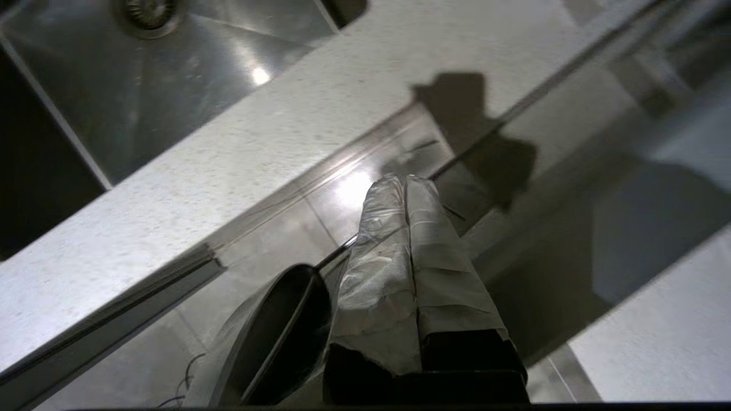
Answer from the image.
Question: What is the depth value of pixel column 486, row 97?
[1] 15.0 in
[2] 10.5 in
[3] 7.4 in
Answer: 1

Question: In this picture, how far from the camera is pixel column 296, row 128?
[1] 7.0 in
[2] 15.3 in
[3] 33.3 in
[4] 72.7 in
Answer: 2

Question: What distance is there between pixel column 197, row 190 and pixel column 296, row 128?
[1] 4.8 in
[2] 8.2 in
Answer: 1

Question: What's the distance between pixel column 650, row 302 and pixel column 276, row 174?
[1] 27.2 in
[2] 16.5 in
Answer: 2

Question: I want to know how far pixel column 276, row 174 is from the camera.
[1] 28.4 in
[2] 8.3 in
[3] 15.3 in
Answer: 3

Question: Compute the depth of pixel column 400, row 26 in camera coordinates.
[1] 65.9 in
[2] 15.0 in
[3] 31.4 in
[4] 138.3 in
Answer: 2

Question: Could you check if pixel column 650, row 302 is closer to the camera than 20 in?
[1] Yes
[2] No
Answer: 1

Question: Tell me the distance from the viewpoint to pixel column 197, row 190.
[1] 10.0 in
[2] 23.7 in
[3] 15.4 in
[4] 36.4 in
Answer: 3

